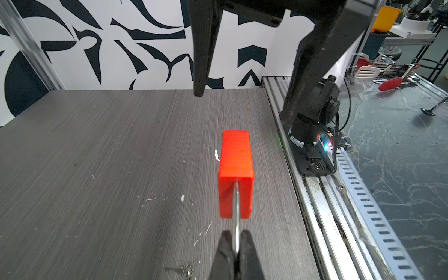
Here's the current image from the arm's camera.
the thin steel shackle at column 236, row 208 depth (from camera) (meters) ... 0.095
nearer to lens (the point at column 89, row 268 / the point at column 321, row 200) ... point at column 89, row 268
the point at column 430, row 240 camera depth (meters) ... 0.265
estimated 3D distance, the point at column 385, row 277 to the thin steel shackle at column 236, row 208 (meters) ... 0.295
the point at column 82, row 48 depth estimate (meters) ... 0.610
